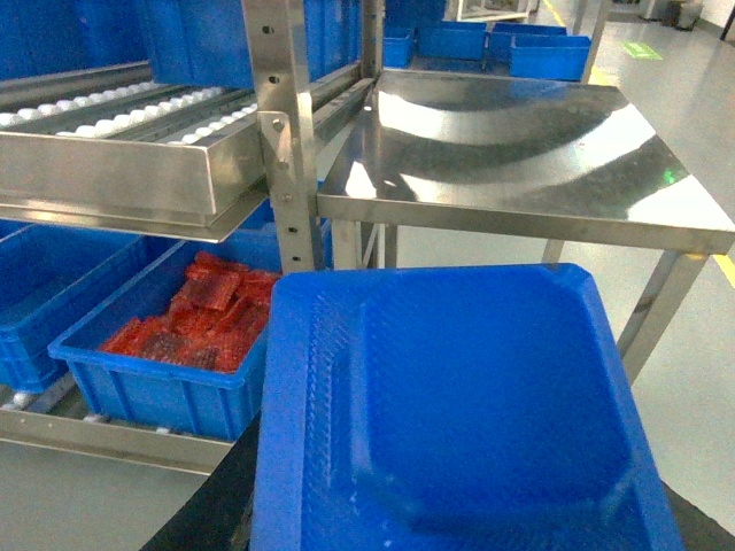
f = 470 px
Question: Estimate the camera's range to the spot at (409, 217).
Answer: The spot at (409, 217) sits about 63.8cm away.

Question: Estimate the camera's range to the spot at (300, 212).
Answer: The spot at (300, 212) sits about 61.5cm away.

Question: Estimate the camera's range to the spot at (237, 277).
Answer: The spot at (237, 277) sits about 110.0cm away.

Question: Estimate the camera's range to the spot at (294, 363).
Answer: The spot at (294, 363) sits about 7.6cm away.

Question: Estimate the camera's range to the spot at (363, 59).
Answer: The spot at (363, 59) sits about 108.3cm away.

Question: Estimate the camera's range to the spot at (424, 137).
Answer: The spot at (424, 137) sits about 82.2cm away.

